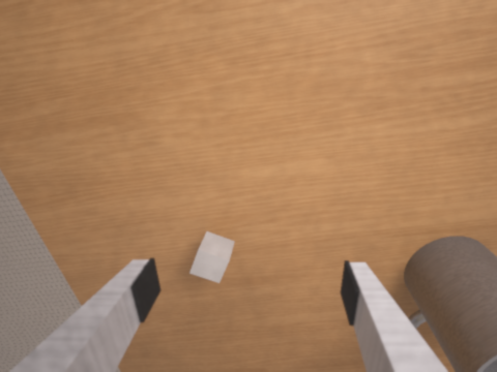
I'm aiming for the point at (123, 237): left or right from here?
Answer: left
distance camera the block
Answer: 21.0 centimetres
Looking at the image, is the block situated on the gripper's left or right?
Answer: left
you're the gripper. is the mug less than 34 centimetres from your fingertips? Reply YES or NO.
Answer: YES
